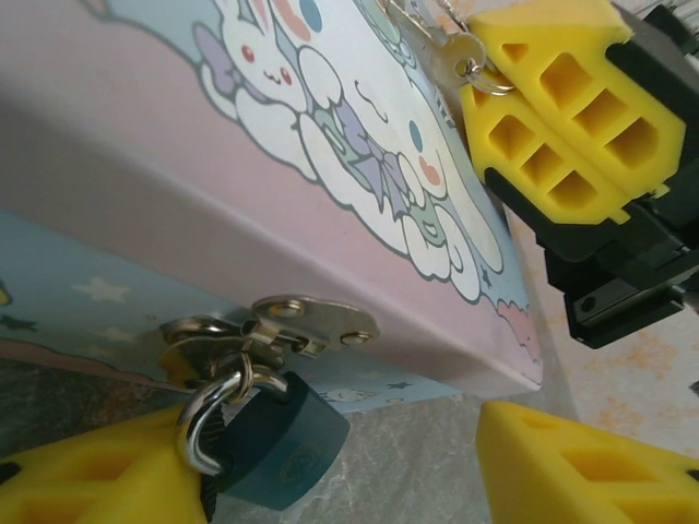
camera-to-surface at (450,324) distance: 7.6 centimeters.
camera-to-surface at (399,415) distance: 19.2 centimeters.
camera-to-surface at (350,496) distance: 14.9 centimeters.
camera-to-surface at (177,124) distance: 4.0 centimeters.
camera-to-surface at (662,141) distance: 10.1 centimeters.
